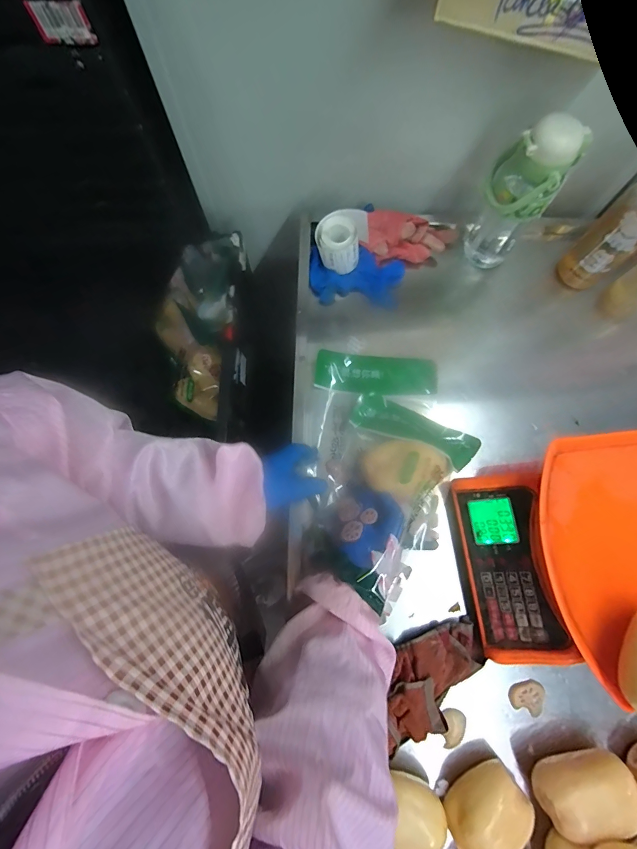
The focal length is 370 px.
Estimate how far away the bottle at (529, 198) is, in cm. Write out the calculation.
Endpoints: (570, 114), (467, 260)
Real size ~ 26.5 cm
Size in pixels = sqrt((570 - 467)**2 + (260 - 114)**2) = 179 px
Depth = focal length * real size / size in pixels = 370 * 26.5 / 179 = 54.8 cm
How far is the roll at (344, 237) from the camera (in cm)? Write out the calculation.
Endpoints: (341, 209), (341, 275)
Real size ~ 10.9 cm
Size in pixels = 275 - 209 = 66 px
Depth = focal length * real size / size in pixels = 370 * 10.9 / 66 = 61.1 cm
